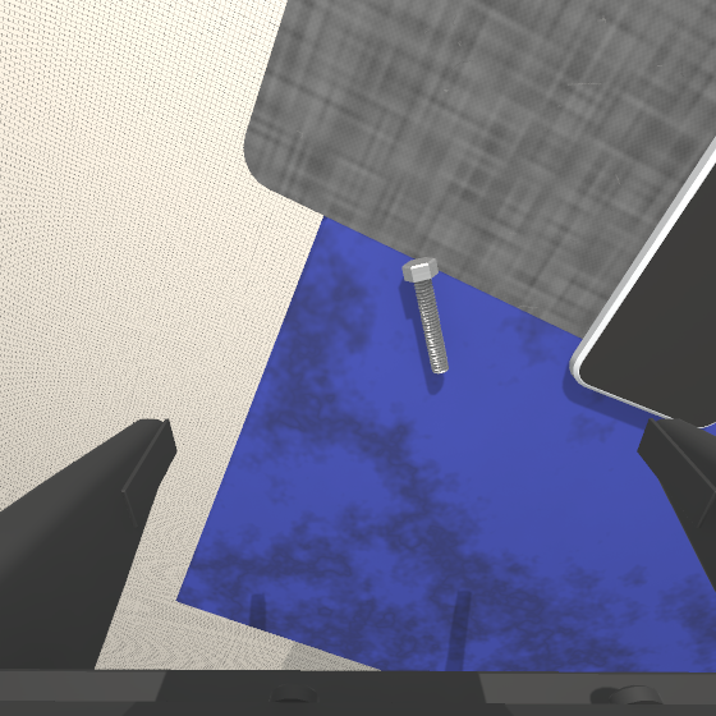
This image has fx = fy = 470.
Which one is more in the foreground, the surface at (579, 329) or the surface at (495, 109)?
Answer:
surface at (495, 109)
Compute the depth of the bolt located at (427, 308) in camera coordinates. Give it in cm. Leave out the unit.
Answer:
19.7
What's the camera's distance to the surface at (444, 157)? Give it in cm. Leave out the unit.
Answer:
18.1
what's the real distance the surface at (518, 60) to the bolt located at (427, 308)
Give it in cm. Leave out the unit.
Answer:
9.5
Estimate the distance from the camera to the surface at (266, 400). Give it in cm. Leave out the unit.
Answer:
23.2
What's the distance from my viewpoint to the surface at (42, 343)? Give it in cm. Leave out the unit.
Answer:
112.7
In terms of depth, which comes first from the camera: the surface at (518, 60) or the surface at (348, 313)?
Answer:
surface at (518, 60)
